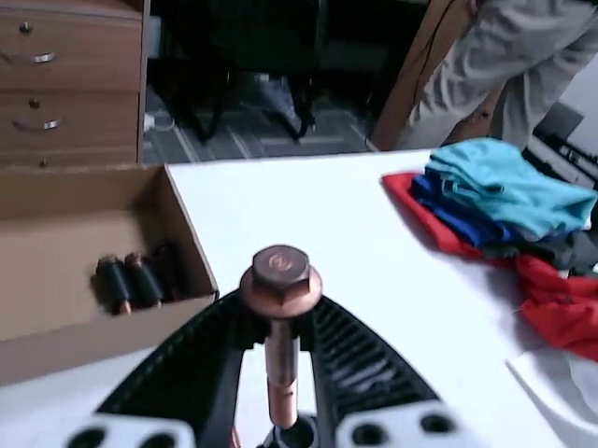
The range from the camera to the point at <191, 350> is 10.0 cm.
The distance between the lens and the point at <7, 119> is 104.2 cm.
Measured point to point, the point at <60, 23> and the point at <151, 65> are 112.8 cm apart.
